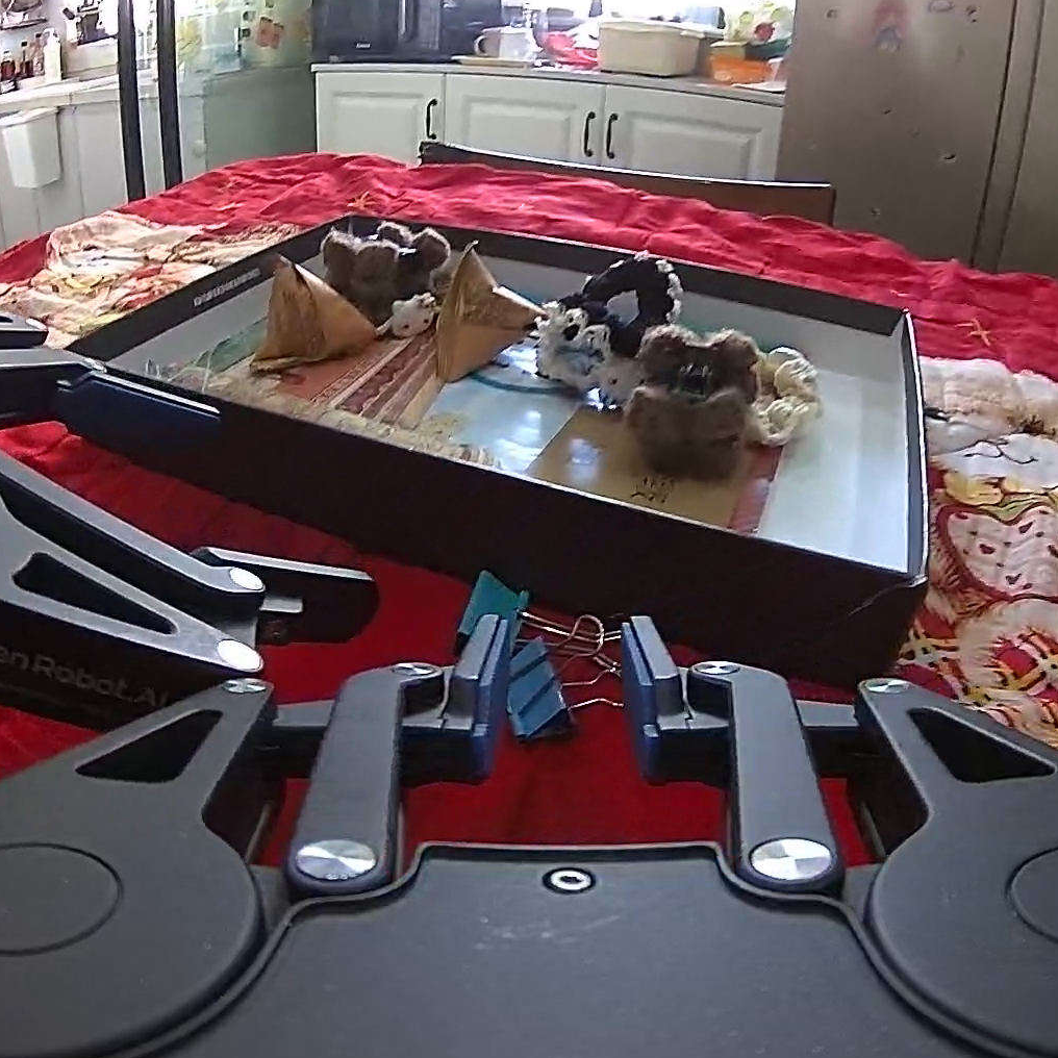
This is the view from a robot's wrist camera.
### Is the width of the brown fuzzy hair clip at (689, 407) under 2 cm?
No

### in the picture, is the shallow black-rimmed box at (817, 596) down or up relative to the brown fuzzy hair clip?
down

